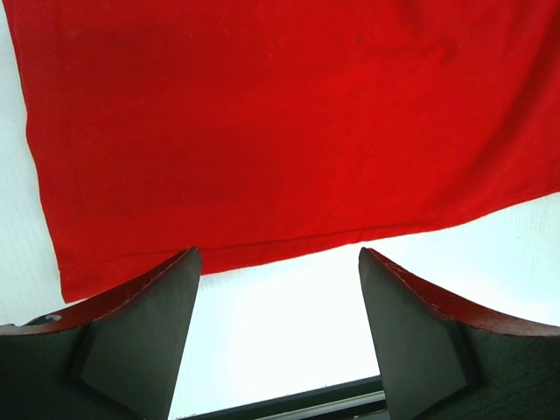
Q1. Looking at this photo, what's the depth of the surface at (234, 177)?
A: 37 in
B: 14 in
C: 23 in
D: 8 in
A1. D: 8 in

Q2. Distance between the surface at (102, 92) and the surface at (346, 103) please
A: 3 in
B: 9 in
C: 2 in
D: 6 in
A2. D: 6 in

Q3. Is the surface at (204, 70) more than 4 in from where the picture was taken?
A: Yes
B: No
A3. A: Yes

Q4. Give me the direct distance from the surface at (234, 177) to the surface at (316, 167).
A: 5 in
B: 2 in
C: 8 in
D: 3 in
A4. B: 2 in

Q5. Give me the depth of the surface at (107, 224).
A: 8 in
B: 17 in
C: 37 in
A5. A: 8 in

Q6. distance from camera to the surface at (102, 92)?
A: 7 in
B: 14 in
A6. A: 7 in

Q7. What's the distance to the surface at (316, 167) from the camera position?
A: 9 in
B: 2 in
C: 4 in
D: 6 in
A7. A: 9 in

Q8. From this vantage point, how far off is the surface at (437, 28)?
A: 3 in
B: 5 in
C: 8 in
A8. C: 8 in

